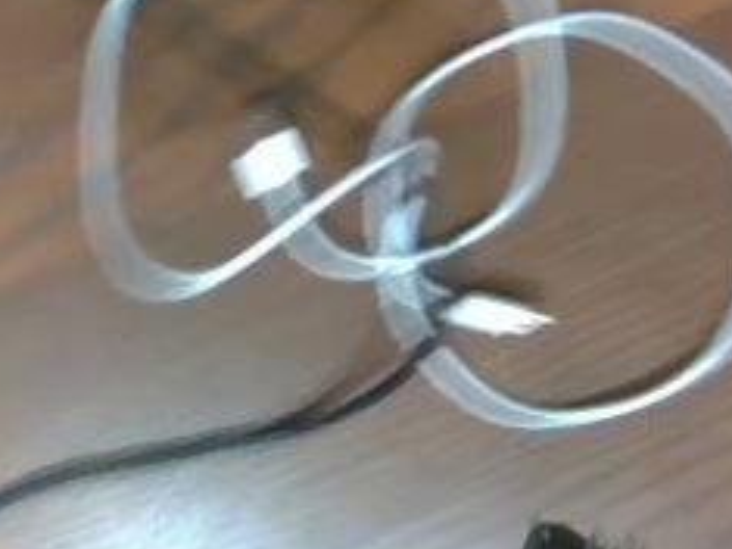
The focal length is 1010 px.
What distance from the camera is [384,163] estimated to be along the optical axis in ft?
1.070

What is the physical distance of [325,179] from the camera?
0.326 meters

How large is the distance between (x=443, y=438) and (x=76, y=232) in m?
0.137

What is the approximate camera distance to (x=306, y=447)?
0.337 metres

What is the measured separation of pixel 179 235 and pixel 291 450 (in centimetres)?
8.0

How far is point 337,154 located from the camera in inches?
12.81

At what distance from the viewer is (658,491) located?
0.340m

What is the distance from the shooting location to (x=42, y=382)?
33.3cm

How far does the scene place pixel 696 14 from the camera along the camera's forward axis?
1.057ft

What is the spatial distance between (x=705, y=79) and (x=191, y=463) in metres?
0.197

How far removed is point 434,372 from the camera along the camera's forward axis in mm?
334

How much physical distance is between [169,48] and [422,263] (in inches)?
4.16

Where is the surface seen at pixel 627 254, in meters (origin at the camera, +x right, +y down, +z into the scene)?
(0.076, -0.006, 0.330)

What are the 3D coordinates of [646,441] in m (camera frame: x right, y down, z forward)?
(0.083, 0.051, 0.338)

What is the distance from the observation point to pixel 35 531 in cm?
34.0

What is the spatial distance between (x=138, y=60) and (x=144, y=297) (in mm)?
78

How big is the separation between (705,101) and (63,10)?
0.198 meters

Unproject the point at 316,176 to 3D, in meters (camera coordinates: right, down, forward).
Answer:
(-0.017, -0.031, 0.326)
